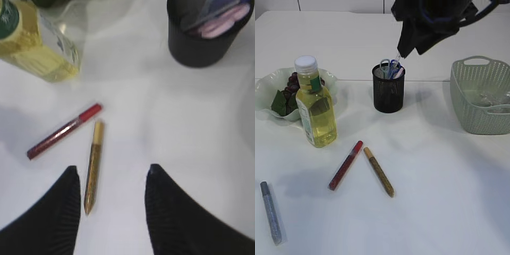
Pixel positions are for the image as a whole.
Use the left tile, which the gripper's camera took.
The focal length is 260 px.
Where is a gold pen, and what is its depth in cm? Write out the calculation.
Location: (93, 164)
Opposite edges: (87, 214), (100, 120)
Span in pixels = sqrt((100 - 87)^2 + (214 - 120)^2) = 95 px
Actual span ≈ 12.9 cm
Depth = focal length * actual span / span in pixels = 260 * 12.9 / 95 = 35.3 cm
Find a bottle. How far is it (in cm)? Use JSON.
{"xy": [27, 45], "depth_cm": 26.9}
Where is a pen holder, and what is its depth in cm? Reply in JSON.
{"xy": [206, 32], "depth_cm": 25.9}
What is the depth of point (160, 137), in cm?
35.1
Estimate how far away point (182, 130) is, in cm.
34.6
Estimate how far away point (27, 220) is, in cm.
7.5
